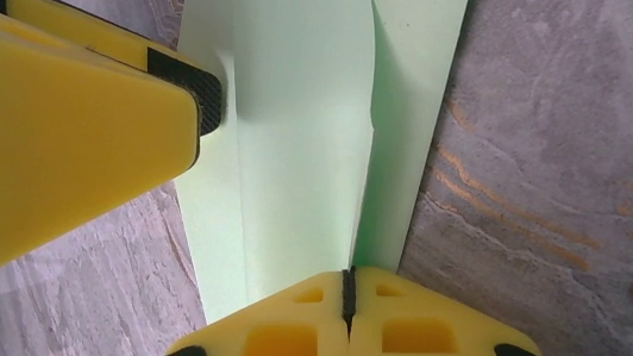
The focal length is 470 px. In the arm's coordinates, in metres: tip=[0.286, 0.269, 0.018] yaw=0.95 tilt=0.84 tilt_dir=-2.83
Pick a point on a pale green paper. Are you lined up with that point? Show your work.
Pale green paper: pixel (277, 10)
Spot straight below the gripper: (366, 287)
Offset right in the picture ≈ -0.020 m
Offset up in the picture ≈ 0.061 m
Picture right, in the arm's axes = (cos(yaw), sin(yaw)) = (cos(0.95), sin(0.95)) = (0.582, 0.813)
Picture up, in the arm's axes = (-sin(yaw), cos(yaw)) = (-0.813, 0.582)
Move = offset right × picture right + offset up × picture up = -0.020 × (0.582, 0.813) + 0.061 × (-0.813, 0.582) = (-0.061, 0.019) m
Target = tip + move = (0.286, 0.269) + (-0.061, 0.019) = (0.225, 0.288) m
Length of the move = √((-0.061)² + 0.019²) = 0.064 m
Lined up (within 0.02 m)? 0.064 ≥ 0.02, so no
